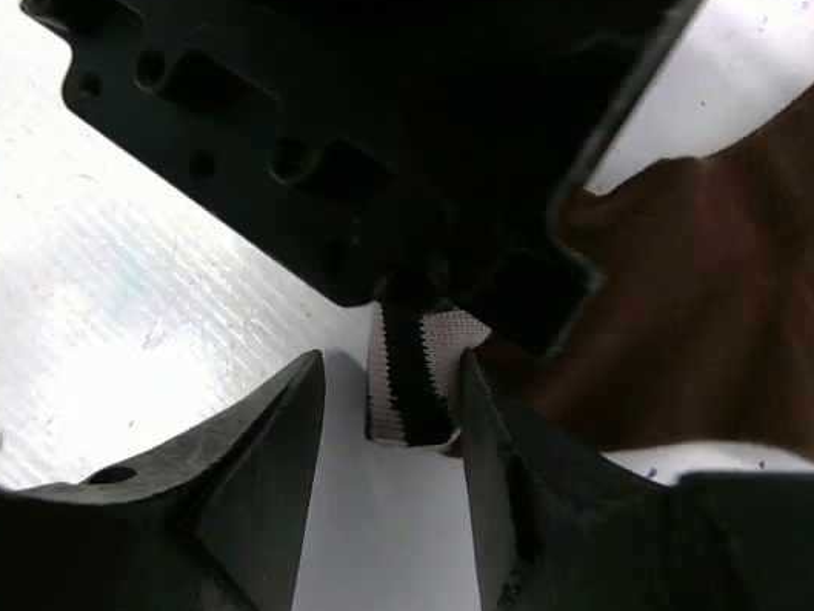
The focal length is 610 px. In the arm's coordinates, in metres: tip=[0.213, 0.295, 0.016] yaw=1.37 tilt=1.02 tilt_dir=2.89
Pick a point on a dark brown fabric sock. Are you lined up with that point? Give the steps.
Dark brown fabric sock: pixel (739, 319)
Spot straight below the gripper: (389, 369)
Error right in the image ~ 0.095 m
Error up in the image ~ 0.013 m
Image right, in the arm's axes = (cos(yaw), sin(yaw)) = (cos(1.37), sin(1.37)) = (0.199, 0.980)
Image up, in the arm's axes = (-sin(yaw), cos(yaw)) = (-0.980, 0.199)
Move = error right * image right + error up * image up = 0.095 * (0.199, 0.980) + 0.013 * (-0.980, 0.199) = (0.006, 0.096) m
New position = tip + move = (0.213, 0.295) + (0.006, 0.096) = (0.219, 0.391) m
Length of the move = sqrt(0.006**2 + 0.096**2) = 0.096 m
Lined up (within 0.02 m)? 0.096 >= 0.02, so no
